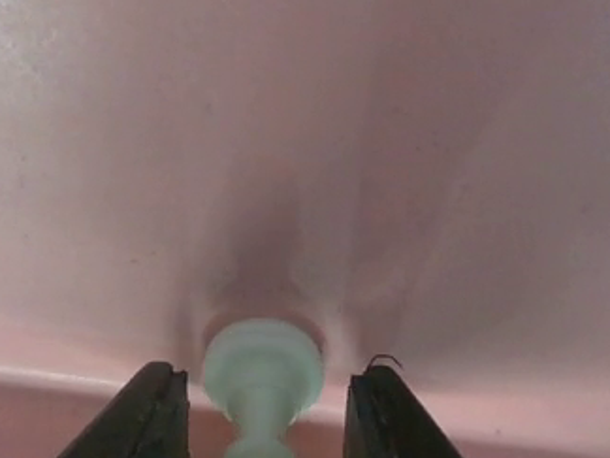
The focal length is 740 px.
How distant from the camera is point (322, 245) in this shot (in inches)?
3.49

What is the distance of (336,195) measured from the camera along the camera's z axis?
0.084 meters

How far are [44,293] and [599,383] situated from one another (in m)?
0.074

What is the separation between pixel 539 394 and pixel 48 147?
73 millimetres

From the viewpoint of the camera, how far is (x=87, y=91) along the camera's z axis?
7.5cm

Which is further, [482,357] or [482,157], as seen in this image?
[482,357]

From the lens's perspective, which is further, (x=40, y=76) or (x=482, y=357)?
(x=482, y=357)

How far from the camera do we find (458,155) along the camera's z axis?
0.080m

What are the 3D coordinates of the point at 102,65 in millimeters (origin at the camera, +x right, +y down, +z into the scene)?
(-21, -17, 73)

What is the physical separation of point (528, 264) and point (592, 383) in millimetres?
24

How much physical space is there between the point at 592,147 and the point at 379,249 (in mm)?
26

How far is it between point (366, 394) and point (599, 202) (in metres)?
0.034

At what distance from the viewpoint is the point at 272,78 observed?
0.244ft

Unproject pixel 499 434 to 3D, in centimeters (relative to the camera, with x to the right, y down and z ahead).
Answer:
(2.8, 2.9, 11.1)

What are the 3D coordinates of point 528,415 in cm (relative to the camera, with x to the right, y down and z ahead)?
(3.1, 2.6, 10.8)

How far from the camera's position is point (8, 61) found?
7.3 cm

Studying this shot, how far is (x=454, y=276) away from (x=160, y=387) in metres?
0.037

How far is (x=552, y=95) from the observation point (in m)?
0.076

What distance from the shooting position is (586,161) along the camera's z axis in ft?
0.265

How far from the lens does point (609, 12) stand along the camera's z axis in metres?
0.070
